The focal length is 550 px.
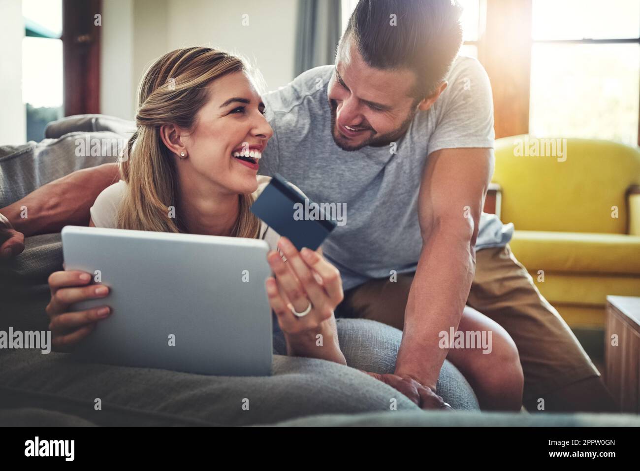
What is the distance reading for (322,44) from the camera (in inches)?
141

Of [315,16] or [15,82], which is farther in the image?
[315,16]

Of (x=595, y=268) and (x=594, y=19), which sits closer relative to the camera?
(x=595, y=268)

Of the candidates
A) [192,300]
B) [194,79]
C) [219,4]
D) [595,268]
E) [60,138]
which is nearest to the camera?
[192,300]

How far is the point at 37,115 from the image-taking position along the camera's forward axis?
10.2 feet

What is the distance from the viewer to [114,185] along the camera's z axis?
3.92ft

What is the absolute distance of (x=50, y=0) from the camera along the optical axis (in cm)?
321

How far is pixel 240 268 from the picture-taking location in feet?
2.29

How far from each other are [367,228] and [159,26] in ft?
8.95

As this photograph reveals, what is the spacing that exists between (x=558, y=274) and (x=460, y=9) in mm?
1635

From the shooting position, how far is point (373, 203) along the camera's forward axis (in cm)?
140

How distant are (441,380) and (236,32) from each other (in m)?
3.17

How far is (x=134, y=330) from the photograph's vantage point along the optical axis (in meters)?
0.76

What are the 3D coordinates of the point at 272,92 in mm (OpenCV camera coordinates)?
(-131, -389, 1499)

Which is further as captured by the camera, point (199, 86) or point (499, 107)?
point (499, 107)

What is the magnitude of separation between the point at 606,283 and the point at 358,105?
1.82 meters

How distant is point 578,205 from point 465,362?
228 cm

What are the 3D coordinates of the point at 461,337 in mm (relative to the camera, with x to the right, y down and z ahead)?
(316, 227, 1225)

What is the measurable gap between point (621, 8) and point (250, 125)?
11.6ft

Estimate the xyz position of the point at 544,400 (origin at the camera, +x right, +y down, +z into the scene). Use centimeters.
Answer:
(60, 44, 147)

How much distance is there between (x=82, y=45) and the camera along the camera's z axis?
3350 mm

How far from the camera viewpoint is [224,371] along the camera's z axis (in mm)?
748

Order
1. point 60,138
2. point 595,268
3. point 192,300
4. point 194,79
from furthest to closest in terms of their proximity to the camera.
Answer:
point 595,268 > point 60,138 > point 194,79 > point 192,300
